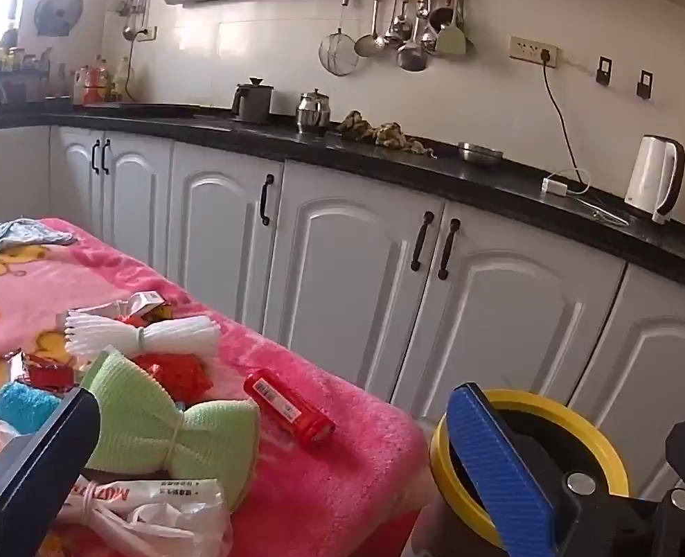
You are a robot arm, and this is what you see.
Operator: Range to the spot at pixel (248, 207)? No need to be exact.
Robot: 1.1 m
Operator: Range to the spot at pixel (193, 102)? No need to be exact.
Robot: 1.7 m
Operator: Range to the spot at pixel (481, 443)? No need to be exact.
Robot: 0.1 m
Operator: Range to the spot at pixel (456, 63)? No need to be exact.
Robot: 1.2 m
